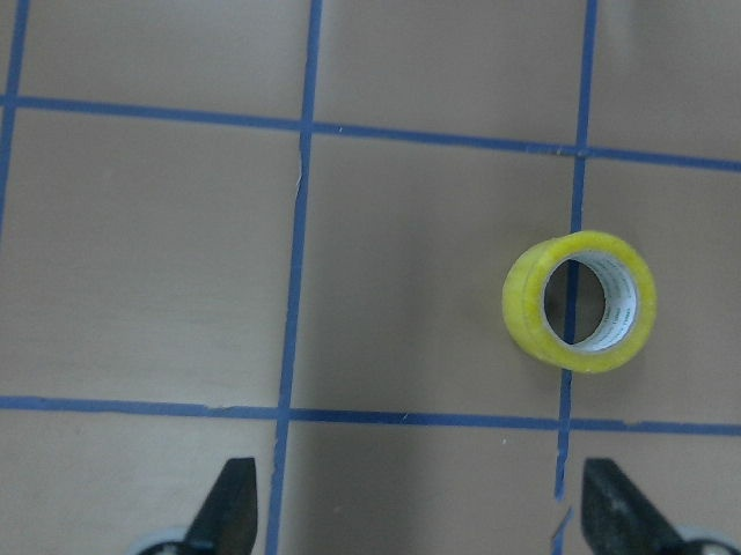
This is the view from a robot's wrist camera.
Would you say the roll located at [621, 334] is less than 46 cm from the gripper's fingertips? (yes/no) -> yes
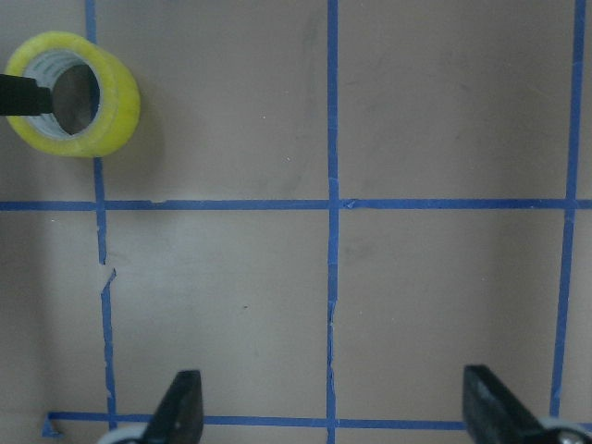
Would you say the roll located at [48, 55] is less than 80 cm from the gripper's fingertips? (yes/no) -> yes
